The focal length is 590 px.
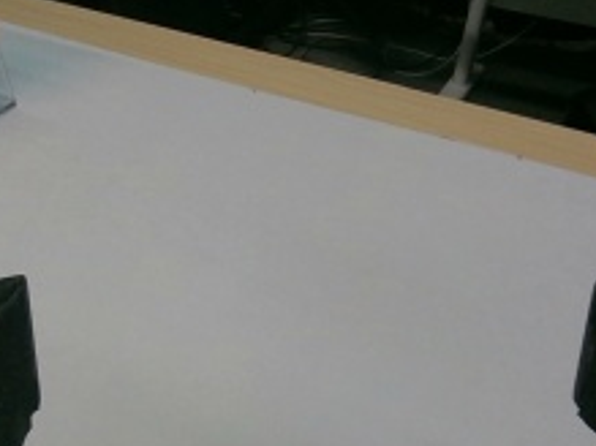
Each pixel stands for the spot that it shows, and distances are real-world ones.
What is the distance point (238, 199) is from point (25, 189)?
136 millimetres

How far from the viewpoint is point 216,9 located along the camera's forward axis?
168.8 cm

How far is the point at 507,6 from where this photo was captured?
5.347 feet

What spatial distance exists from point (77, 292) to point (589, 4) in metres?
1.604

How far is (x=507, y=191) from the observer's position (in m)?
0.375

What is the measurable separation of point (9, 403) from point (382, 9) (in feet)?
6.217

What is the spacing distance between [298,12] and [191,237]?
1.914 meters

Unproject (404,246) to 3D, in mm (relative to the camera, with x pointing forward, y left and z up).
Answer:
(335, -58, -13)

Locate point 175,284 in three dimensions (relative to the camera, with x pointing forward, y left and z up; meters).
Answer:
(0.308, 0.065, -0.033)

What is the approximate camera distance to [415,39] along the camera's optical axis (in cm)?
200.7

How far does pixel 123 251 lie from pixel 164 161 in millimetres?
87

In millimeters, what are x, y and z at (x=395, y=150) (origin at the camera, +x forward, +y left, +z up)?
(405, -64, 47)

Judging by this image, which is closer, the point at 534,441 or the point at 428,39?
the point at 534,441

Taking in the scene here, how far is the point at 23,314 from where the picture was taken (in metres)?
0.079

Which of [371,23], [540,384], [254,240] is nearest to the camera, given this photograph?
[540,384]

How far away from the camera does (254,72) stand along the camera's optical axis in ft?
1.749

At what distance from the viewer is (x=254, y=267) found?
0.319 meters

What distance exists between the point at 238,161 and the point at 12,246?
15.0cm

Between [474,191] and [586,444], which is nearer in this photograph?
[586,444]

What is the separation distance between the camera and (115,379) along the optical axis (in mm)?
261

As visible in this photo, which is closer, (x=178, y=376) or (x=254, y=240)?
(x=178, y=376)

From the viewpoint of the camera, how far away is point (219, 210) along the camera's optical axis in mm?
354

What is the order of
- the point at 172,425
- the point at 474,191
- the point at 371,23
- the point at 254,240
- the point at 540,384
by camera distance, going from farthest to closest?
the point at 371,23
the point at 474,191
the point at 254,240
the point at 540,384
the point at 172,425
